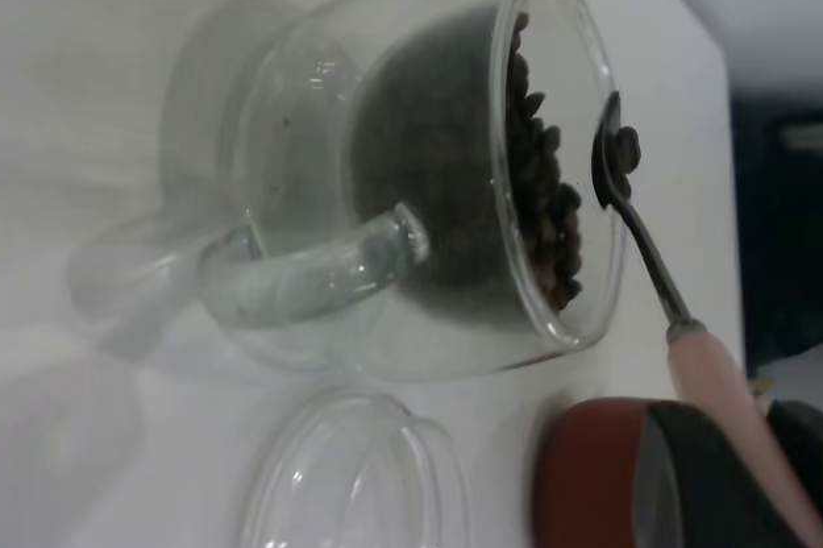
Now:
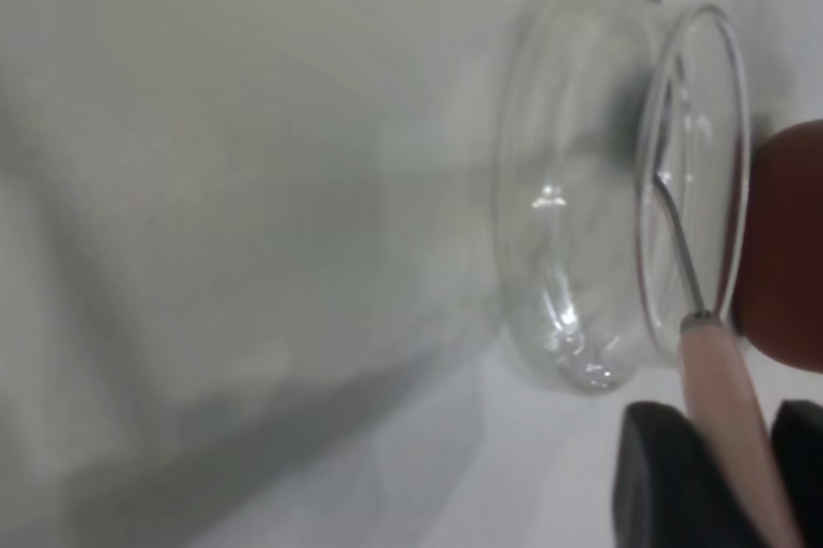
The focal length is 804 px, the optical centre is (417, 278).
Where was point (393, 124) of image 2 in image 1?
[186, 543]
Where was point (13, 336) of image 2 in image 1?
out of view
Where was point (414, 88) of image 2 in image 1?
[204, 511]
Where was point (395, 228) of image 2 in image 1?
out of view
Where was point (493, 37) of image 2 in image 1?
[273, 447]
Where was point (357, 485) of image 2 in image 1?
out of view
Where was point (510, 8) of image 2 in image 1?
[287, 421]
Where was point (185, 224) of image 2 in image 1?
out of view
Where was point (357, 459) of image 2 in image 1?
out of view
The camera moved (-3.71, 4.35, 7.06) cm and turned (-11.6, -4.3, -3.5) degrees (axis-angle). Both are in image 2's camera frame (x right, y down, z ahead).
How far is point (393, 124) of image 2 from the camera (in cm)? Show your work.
Match in image 1: (186, 543)
Lens distortion: small
Corrected for the turn = (186, 543) rotated by (11.6, 4.3, 3.5) degrees = (248, 357)
Disparity in y = 357 - 124 = 233 px
Pixels from centre = 357 - 278 = 79 px
Depth = (focal length * move down - pixels from centre * move ahead) / disparity = (804 * 4.35 - 79 * 7.06) / 233 = (3497.4 - 557.74) / 233 = 2939.66 / 233 = 12.6 cm
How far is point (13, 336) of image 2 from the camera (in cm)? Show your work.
Match in image 1: out of view, so can't triangulate
Depth by eye ~ 8.1 cm
